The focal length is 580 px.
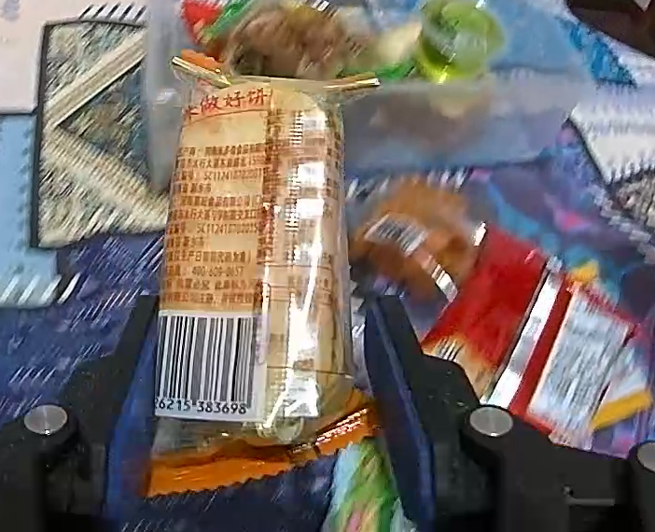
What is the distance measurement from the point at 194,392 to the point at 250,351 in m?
0.01

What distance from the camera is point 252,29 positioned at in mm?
275

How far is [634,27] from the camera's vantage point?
1943mm

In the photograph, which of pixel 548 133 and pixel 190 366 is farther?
pixel 548 133

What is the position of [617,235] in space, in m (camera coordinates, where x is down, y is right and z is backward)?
(-0.013, 0.186, -0.335)

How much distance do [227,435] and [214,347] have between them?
0.02 meters

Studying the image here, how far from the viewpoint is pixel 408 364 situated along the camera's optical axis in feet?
0.33

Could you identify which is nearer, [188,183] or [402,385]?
[402,385]

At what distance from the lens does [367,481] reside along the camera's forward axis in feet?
0.71

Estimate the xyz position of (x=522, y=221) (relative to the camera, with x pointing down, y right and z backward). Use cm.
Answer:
(-2.3, 11.5, -32.4)

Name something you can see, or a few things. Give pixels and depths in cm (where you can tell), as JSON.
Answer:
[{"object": "green packet", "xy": [365, 507], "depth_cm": 20.6}, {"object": "orange wrapper", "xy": [262, 455], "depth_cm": 10.3}, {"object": "clear plastic box", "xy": [458, 115]}, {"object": "green jelly cup", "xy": [458, 40], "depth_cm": 29.2}]

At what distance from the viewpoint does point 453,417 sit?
86mm

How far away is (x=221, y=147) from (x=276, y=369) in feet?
0.16

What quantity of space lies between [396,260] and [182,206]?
174mm

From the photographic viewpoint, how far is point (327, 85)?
262 mm

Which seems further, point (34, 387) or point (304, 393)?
point (34, 387)

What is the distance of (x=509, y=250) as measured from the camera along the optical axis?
253 millimetres

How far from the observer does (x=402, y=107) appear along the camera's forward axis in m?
0.29
